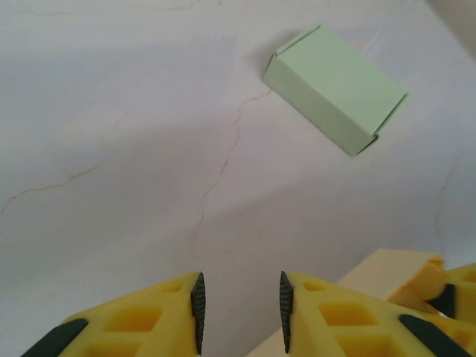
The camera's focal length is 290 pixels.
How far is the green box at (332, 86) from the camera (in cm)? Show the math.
True size ≈ 14.6 cm
Opposite edges: (284, 46), (381, 126)
Size in the image = √((381 − 284)² + (126 − 46)²) = 126 px
Depth = focal length × true size / size in the image = 290 × 14.6 / 126 = 33.6 cm
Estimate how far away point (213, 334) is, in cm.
23.3
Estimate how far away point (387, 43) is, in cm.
47.4
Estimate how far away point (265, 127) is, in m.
0.34
